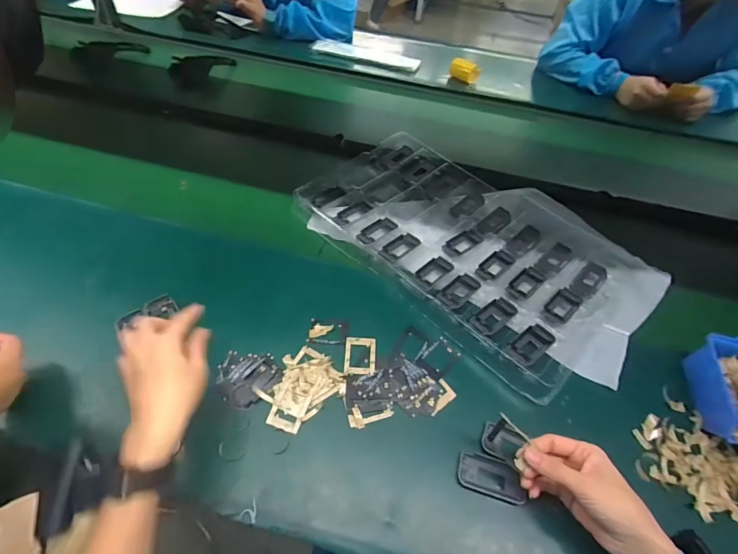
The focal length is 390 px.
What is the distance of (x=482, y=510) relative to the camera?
42.7 cm

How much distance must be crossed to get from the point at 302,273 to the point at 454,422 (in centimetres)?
32.2

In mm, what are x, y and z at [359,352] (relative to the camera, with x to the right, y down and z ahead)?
(-13, 101, 528)

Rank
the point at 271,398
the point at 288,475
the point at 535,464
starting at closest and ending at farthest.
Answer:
the point at 535,464, the point at 288,475, the point at 271,398

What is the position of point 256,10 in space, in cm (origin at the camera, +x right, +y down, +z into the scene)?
(-31.0, -73.1, 108.0)

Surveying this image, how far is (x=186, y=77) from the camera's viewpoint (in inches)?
37.20

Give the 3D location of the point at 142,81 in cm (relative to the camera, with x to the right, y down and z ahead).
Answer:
(-62.1, -53.5, 107.6)

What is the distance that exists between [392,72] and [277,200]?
639mm

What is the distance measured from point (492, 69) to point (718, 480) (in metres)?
1.181

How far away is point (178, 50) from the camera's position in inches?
44.21

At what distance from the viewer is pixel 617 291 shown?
0.615 m

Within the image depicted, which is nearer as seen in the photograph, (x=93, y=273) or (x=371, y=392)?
(x=371, y=392)

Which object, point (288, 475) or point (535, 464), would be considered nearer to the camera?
point (535, 464)

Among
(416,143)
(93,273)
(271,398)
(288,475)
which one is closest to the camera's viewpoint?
(288,475)

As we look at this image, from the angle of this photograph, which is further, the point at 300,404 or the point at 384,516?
the point at 300,404

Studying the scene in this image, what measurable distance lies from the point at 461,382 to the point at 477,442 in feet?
0.246

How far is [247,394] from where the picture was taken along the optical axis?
480mm

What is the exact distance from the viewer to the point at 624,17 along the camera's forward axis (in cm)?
103.5

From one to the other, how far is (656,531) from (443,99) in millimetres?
1094

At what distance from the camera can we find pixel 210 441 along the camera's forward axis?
45.0 cm

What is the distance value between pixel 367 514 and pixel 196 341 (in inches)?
10.31

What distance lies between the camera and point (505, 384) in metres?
0.506

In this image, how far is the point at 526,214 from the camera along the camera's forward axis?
0.702m
